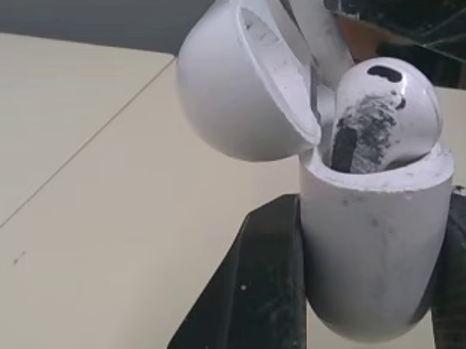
From the image, the width of the earbud near <388, 119> is estimated at 14 millimetres.
